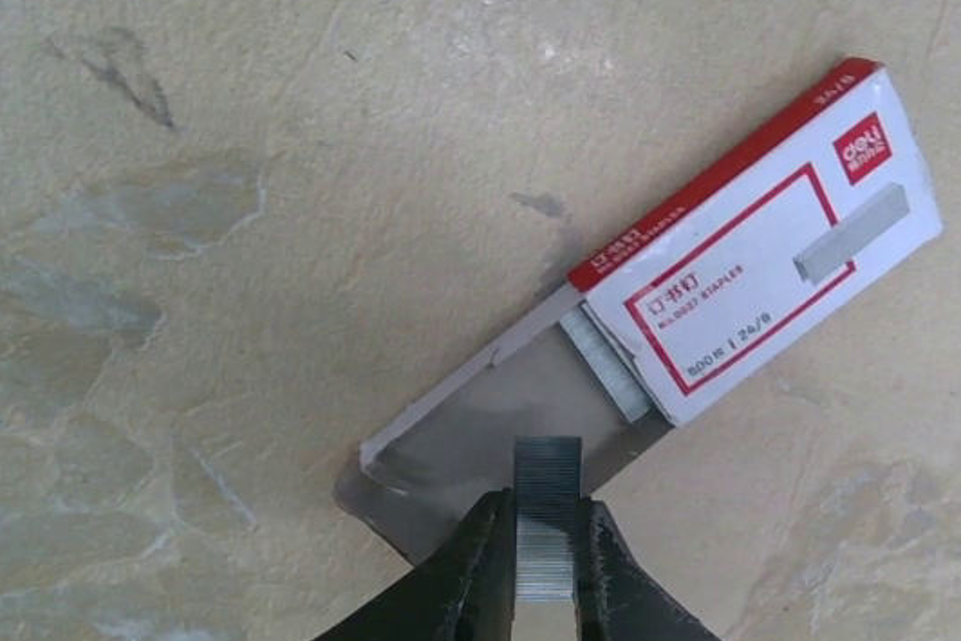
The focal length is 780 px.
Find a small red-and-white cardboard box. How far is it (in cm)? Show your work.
Position in the image: (806, 213)
Endpoints: (619, 351), (909, 133)
Size in the image = sqrt((909 - 619)^2 + (351 - 133)^2) = 363 px
True size: about 6.8 cm
Distance = focal length * true size / size in the image = 780 * 6.8 / 363 = 14.6 cm
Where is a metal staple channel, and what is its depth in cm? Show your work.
Position in the image: (544, 454)
Endpoints: (547, 437), (547, 600)
Size in the image = 600 - 437 = 163 px
True size: about 3.1 cm
Distance = focal length * true size / size in the image = 780 * 3.1 / 163 = 14.8 cm
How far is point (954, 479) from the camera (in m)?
0.218
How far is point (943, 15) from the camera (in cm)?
15.0
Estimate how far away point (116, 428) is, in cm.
13.0
